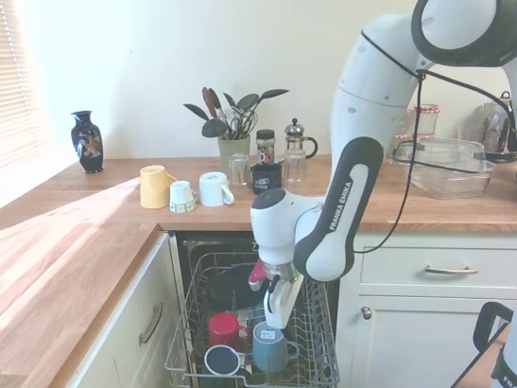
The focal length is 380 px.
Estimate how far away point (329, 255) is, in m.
0.61
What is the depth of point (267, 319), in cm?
74.6
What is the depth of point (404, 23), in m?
0.50
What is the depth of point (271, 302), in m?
0.72
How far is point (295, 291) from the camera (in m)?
0.81
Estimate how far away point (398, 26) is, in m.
0.50
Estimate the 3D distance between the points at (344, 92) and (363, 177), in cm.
13.2
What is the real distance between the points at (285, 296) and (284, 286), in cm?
2.7
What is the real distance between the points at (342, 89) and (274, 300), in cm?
40.0
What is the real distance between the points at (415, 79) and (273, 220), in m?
0.32
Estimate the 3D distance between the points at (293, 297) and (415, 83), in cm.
46.8
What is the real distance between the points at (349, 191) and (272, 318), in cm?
31.0
